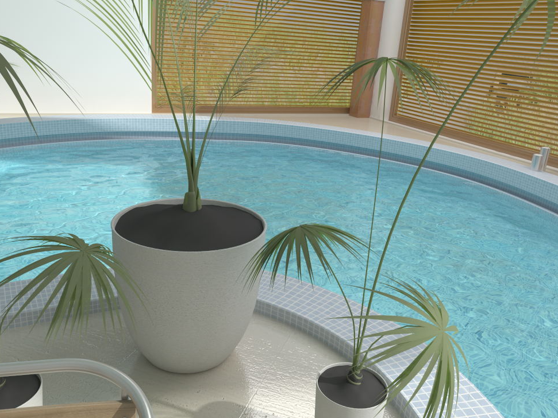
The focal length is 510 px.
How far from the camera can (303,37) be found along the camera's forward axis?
9.92 metres

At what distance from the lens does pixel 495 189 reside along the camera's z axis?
6.63 m

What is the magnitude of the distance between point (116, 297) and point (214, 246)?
3.13 feet

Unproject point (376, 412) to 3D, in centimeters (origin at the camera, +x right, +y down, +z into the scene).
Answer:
(32, 66, 166)

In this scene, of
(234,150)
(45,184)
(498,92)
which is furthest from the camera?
(498,92)

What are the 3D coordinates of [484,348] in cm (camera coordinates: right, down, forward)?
(124, 84, 308)

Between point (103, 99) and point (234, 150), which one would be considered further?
point (103, 99)

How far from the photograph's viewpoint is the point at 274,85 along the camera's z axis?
15656 millimetres

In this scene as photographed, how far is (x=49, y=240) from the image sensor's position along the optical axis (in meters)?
1.45

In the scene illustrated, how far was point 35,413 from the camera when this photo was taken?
1.05 m

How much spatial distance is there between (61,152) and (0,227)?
276 centimetres

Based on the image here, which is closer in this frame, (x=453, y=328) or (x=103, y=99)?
(x=453, y=328)

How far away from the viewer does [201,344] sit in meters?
2.10

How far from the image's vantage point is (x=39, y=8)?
7.45 meters

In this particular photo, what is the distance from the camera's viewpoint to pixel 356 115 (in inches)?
401

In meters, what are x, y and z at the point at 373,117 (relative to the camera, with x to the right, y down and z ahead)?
(1.88, -1.83, 10.17)

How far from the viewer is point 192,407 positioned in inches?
80.7

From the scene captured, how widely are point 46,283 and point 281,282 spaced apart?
5.81 feet

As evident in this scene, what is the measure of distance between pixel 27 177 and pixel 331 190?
3434 millimetres

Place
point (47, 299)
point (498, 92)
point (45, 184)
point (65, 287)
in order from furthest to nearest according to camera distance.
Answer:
point (498, 92)
point (45, 184)
point (47, 299)
point (65, 287)

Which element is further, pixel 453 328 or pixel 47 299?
pixel 47 299

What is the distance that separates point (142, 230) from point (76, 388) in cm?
71

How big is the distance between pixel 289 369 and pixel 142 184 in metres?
3.87
